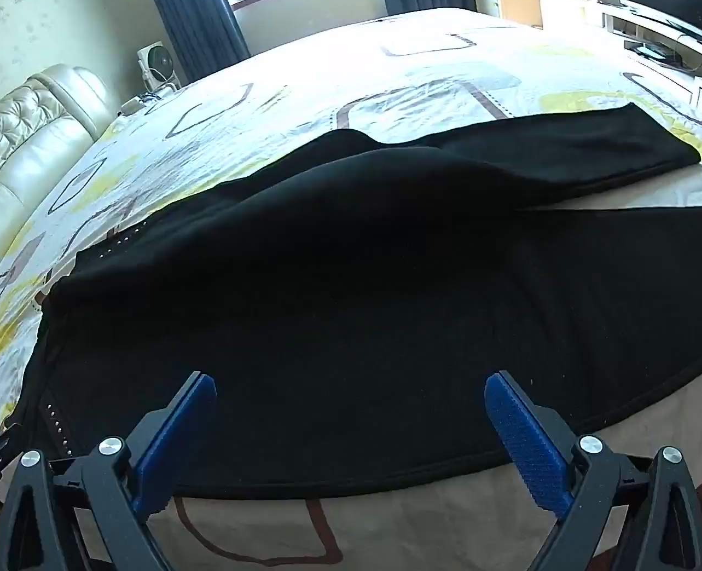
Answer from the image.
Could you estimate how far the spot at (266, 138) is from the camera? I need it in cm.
About 45.4 cm from the camera.
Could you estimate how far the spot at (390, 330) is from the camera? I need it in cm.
About 19.2 cm from the camera.
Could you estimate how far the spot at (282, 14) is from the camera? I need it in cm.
About 234.9 cm from the camera.
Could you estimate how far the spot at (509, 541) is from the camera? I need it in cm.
About 11.5 cm from the camera.
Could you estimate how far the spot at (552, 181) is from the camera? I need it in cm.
About 21.2 cm from the camera.
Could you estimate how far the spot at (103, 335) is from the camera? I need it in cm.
About 25.2 cm from the camera.
